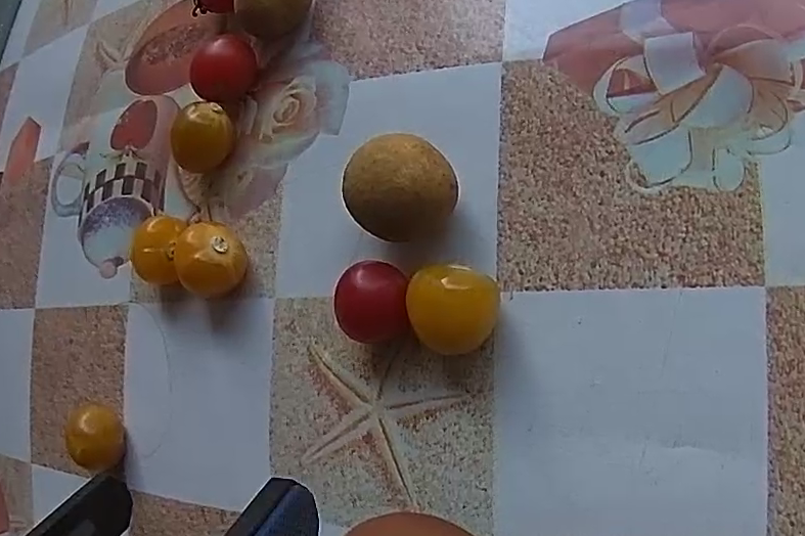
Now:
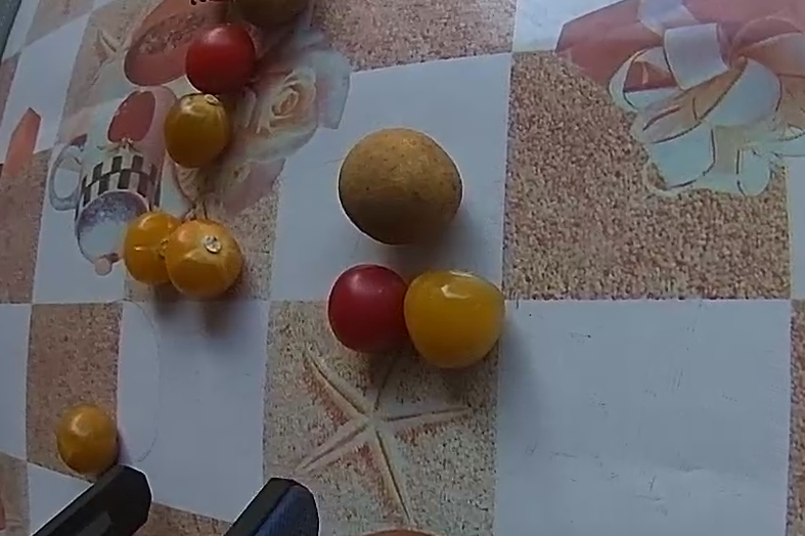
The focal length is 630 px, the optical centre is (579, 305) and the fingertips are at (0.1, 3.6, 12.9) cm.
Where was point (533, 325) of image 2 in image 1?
[527, 314]
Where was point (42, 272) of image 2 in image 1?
[45, 277]
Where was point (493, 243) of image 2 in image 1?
[488, 240]
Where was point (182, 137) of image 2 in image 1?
[187, 144]
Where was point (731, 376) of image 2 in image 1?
[712, 358]
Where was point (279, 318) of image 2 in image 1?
[284, 315]
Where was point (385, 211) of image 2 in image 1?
[387, 210]
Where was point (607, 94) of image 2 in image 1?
[591, 100]
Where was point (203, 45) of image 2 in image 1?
[207, 55]
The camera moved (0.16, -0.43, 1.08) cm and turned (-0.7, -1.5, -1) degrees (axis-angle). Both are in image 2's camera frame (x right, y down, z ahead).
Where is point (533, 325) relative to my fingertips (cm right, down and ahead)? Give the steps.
Same point in image 1: (527, 314)
Lens distortion: small
With the camera's turn undone = (527, 314) rotated by (0.7, 1.5, 1) degrees = (543, 306)
Shift in y = 306 - 325 = -19 px
Pixels from centre = 306 - 305 = 1 px
Depth = (focal length * move down - pixels from centre * move ahead) / shift = (630 * (-0.43) - 1 * 1.08) / (-19) = (-270.9 - 1.08) / (-19) = -271.98 / (-19) = 14.3 cm
Right of the camera = (x - centre x) * depth / focal length = (533 - 579) * 14.3 / 630 = -1.0 cm
Down from the camera = (y - centre y) * depth / focal length = (325 - 305) * 14.3 / 630 = 0.5 cm
Offset = (right, down, depth) - fingertips = (-1.0, 0.5, 14.3) - (0.1, 3.6, 12.9) = (-1.1, -3.1, 1.4) cm
Between the fingers? no
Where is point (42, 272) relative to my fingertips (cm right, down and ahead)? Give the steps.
Same point in image 1: (45, 277)
Lens distortion: too large to triangulate
Depth by eye ≈ 17.6 cm
Right of the camera ≈ -20.6 cm
Down from the camera ≈ -1.3 cm
Offset = (right, down, depth) - fingertips = (-20.6, -1.3, 17.6) - (0.1, 3.6, 12.9) = (-20.7, -4.9, 4.7) cm
Between the fingers? no
